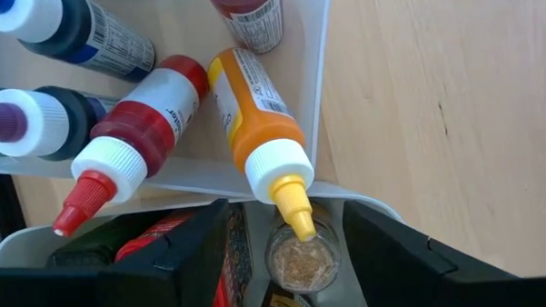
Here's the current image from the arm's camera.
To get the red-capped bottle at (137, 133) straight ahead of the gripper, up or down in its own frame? up
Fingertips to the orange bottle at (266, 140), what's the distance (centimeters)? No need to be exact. 3cm
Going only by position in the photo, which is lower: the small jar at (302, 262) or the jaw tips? the small jar at (302, 262)
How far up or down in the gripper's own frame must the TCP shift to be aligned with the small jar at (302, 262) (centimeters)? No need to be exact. down: 4cm
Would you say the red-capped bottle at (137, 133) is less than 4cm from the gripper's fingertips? no
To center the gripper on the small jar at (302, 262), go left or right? right
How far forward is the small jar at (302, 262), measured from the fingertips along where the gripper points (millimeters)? 22mm
